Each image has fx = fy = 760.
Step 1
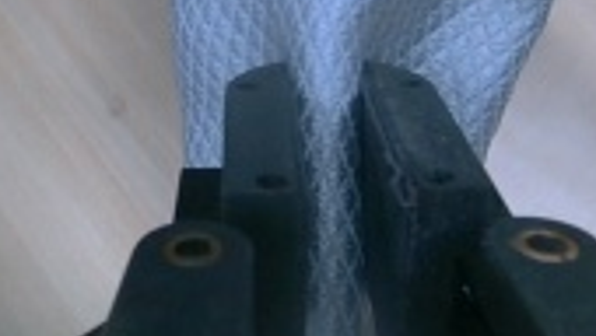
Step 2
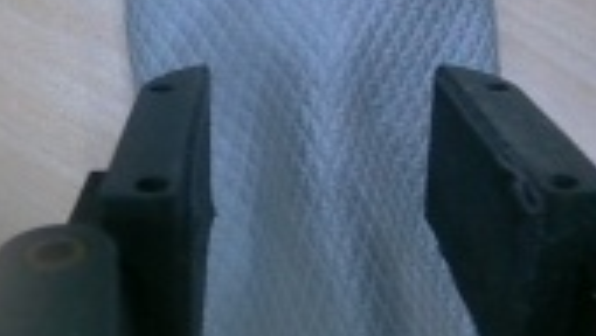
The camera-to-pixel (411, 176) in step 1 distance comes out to 77 mm.
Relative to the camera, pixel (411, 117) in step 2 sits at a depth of 113 mm.
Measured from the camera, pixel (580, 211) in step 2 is 73 mm away.
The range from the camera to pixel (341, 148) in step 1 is 95 mm.
